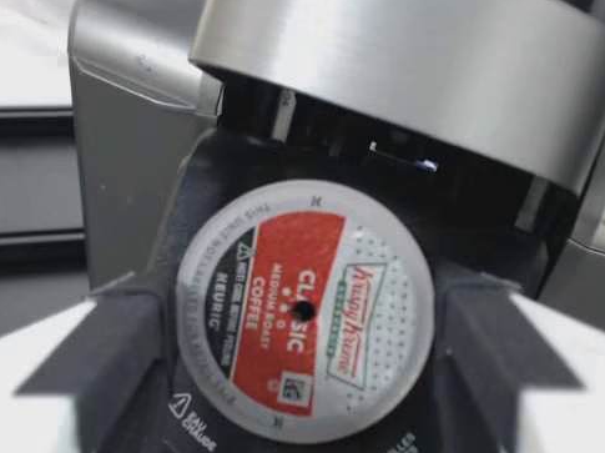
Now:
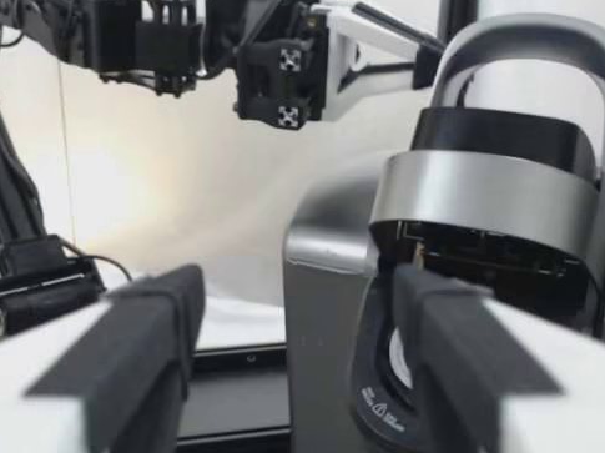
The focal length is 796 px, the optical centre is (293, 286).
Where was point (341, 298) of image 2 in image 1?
[160, 141]
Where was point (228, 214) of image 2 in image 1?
out of view
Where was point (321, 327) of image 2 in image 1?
[129, 176]
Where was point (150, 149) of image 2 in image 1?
out of view
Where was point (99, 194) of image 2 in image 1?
out of view
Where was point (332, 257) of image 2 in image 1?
[146, 73]
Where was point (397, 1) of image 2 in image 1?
out of view
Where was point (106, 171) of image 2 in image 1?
out of view
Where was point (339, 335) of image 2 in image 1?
[157, 193]
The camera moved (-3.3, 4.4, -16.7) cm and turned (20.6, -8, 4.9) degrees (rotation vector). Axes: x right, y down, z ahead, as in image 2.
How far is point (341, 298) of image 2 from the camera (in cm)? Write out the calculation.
Match in image 1: (160, 141)
Lens distortion: small
Corrected for the turn = (160, 141) rotated by (-20.6, 8, -4.9) degrees = (274, 437)
Shift in y = 437 - 298 = 139 px
Pixels from centre = 437 - 286 = 151 px
Depth = (focal length * move down - pixels from centre * move ahead) / shift = (796 * 4.4 - 151 * (-16.7)) / 139 = (3502.4 - (-2521.7)) / 139 = 6024.1 / 139 = 43.3 cm
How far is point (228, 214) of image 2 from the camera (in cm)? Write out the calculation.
Match in image 1: out of view, so can't triangulate
Depth ≈ 102.2 cm
